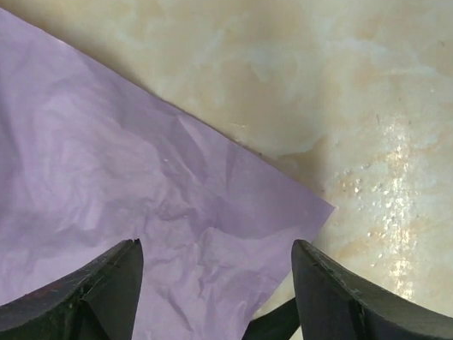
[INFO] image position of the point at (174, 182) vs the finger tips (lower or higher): higher
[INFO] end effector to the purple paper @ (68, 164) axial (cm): 8.2
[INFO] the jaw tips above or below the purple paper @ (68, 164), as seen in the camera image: below
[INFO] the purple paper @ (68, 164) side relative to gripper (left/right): left
